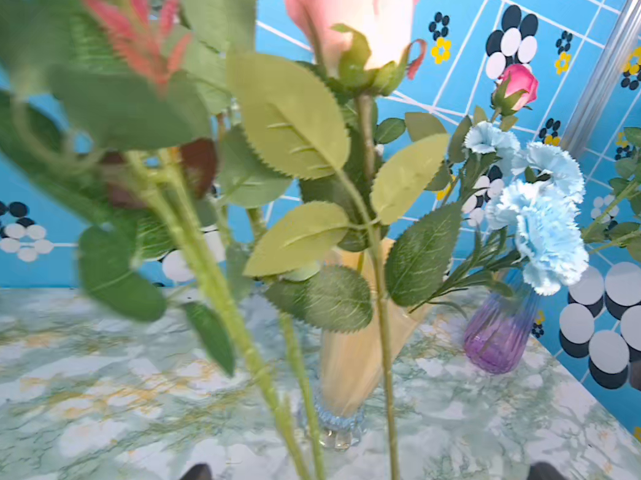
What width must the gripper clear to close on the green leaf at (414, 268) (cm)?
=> 2.8 cm
